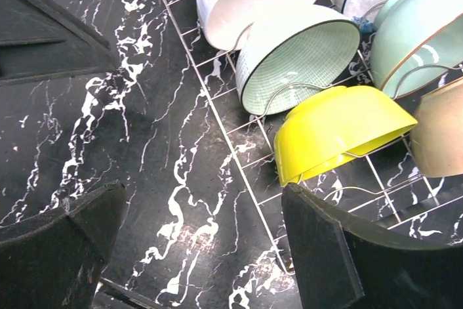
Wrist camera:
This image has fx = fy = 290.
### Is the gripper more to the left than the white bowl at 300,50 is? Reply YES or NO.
YES.

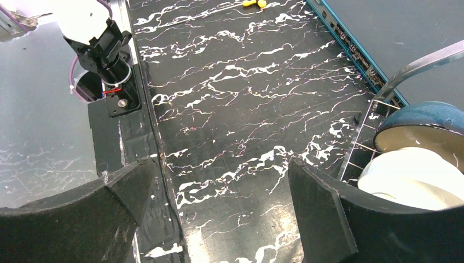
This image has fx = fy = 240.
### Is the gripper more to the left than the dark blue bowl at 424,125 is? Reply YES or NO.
YES.

